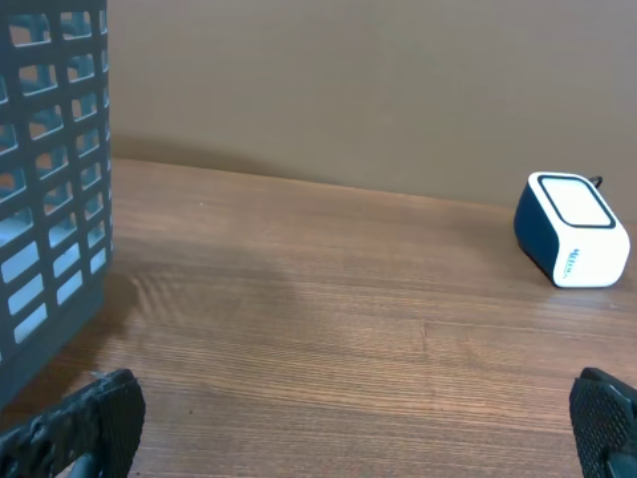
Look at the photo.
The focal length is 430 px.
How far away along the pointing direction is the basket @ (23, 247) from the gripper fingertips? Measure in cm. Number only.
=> 13.3
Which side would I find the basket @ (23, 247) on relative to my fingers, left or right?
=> left
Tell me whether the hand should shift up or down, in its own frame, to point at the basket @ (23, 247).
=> down
